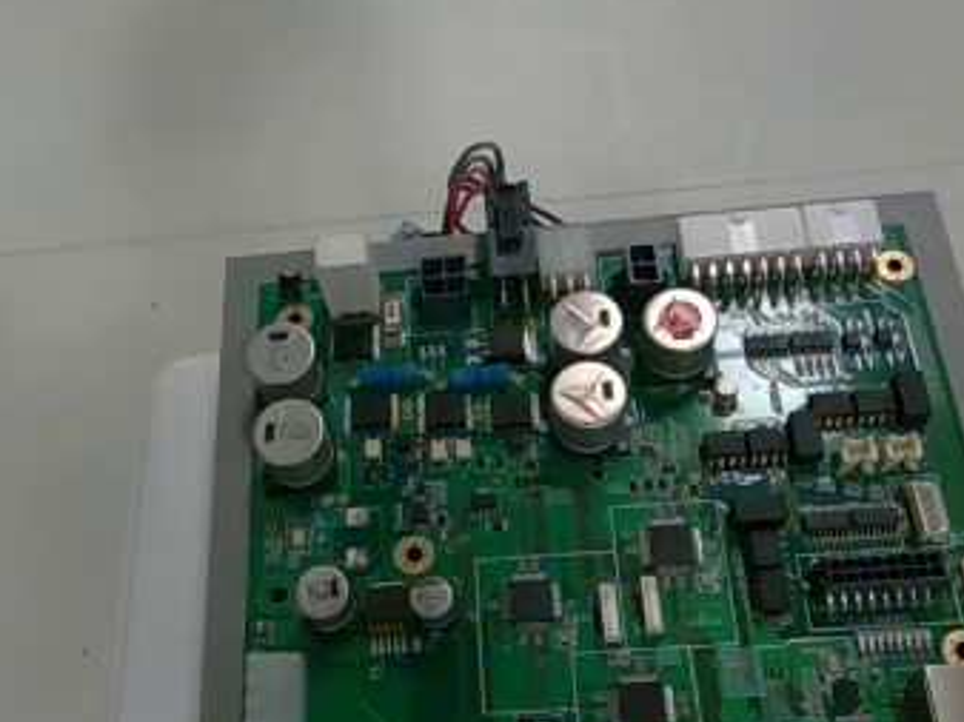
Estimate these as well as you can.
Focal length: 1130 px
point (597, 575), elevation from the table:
145 mm
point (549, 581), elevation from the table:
146 mm
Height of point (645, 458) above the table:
146 mm
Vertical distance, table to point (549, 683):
145 mm
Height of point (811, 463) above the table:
149 mm
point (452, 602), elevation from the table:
150 mm
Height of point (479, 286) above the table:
148 mm
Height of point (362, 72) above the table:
0 mm
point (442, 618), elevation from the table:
153 mm
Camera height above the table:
397 mm
